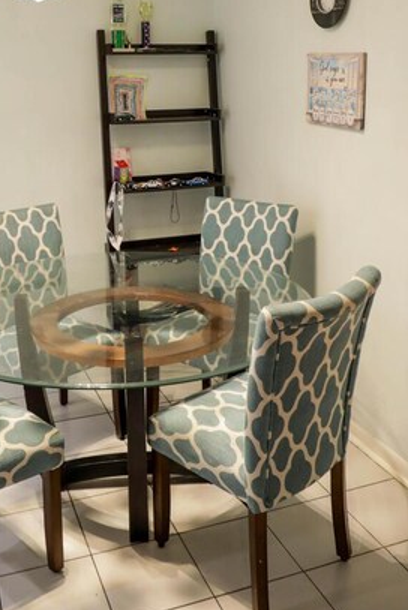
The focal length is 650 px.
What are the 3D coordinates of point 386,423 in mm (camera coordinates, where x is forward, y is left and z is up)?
(2942, -736, -448)

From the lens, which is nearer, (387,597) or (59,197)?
(387,597)

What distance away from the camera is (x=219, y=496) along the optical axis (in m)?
2.68

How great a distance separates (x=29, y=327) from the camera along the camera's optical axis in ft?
7.54

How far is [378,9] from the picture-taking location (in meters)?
2.42

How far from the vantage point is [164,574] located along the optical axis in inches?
90.8

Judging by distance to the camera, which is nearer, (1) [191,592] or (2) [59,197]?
(1) [191,592]

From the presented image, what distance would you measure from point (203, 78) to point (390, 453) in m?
2.16

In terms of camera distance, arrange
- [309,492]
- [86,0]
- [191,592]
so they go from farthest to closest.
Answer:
[86,0]
[309,492]
[191,592]

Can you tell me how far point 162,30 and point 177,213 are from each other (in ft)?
3.49

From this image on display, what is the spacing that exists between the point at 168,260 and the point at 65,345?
1.08 m

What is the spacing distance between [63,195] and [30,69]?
2.37 feet

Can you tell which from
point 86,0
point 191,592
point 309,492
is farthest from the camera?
point 86,0

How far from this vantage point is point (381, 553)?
2.43 metres

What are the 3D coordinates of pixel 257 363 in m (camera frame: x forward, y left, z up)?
(1.74, -0.13, -0.13)

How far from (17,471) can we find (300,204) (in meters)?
1.80

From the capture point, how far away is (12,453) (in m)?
2.06

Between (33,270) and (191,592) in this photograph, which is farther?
(33,270)

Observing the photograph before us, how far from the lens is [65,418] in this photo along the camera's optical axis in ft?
10.4

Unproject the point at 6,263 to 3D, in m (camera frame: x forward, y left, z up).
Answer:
(3.03, 0.93, 0.21)

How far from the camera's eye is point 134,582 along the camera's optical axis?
227cm

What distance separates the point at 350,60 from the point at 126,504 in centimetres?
195

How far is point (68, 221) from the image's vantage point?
143 inches
